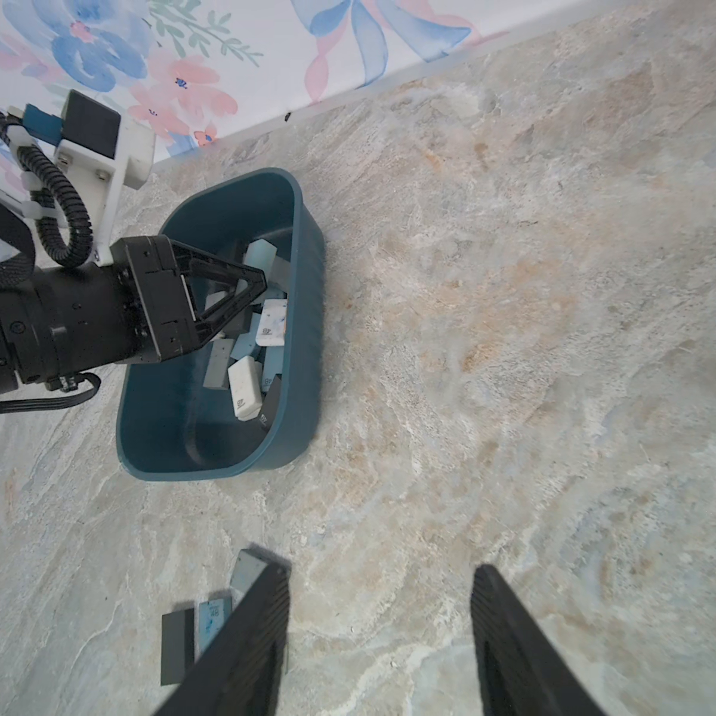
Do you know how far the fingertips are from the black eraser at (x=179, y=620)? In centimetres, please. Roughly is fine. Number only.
30
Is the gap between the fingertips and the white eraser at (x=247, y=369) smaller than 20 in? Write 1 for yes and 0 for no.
1
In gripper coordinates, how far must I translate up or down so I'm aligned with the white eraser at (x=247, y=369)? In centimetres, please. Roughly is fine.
7 down
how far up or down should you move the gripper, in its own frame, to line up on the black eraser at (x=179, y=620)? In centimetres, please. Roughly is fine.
22 down
